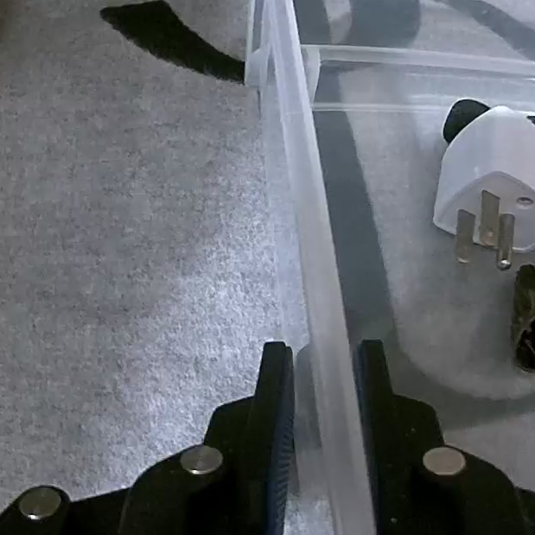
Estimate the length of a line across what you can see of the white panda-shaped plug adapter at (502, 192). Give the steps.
Actual size ≈ 4.4 cm
Opposite edges: (495, 251), (512, 110)
Apparent size = sqrt((512 - 495)^2 + (251 - 110)^2) = 142 px
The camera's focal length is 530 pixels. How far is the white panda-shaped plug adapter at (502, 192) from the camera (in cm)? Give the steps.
Distance from the camera = focal length * actual size / apparent size = 530 * 4.4 / 142 = 16.4 cm
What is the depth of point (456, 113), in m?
0.183
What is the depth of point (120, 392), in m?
0.134
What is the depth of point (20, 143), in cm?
16.5
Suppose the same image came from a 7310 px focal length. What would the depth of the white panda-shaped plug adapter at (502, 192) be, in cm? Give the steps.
Distance from the camera = focal length * actual size / apparent size = 7310 * 4.4 / 142 = 226.5 cm
